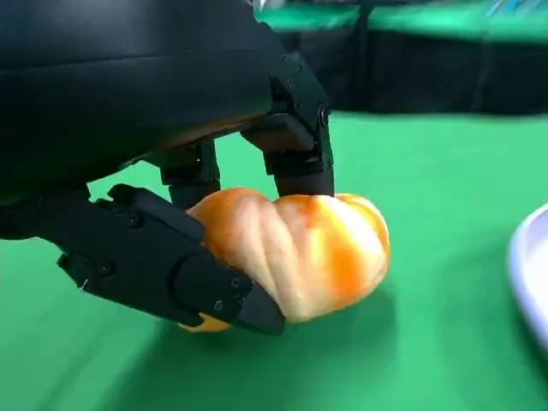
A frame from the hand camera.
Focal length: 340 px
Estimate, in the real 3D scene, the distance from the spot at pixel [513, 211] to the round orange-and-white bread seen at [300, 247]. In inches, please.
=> 7.8
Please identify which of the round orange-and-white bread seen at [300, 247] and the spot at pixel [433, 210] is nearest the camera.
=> round orange-and-white bread seen at [300, 247]
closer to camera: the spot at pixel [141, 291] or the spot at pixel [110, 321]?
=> spot at pixel [141, 291]
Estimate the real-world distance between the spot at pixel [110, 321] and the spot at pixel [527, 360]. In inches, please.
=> 7.7
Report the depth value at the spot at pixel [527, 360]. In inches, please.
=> 5.5
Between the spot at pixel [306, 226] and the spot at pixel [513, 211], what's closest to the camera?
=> spot at pixel [306, 226]
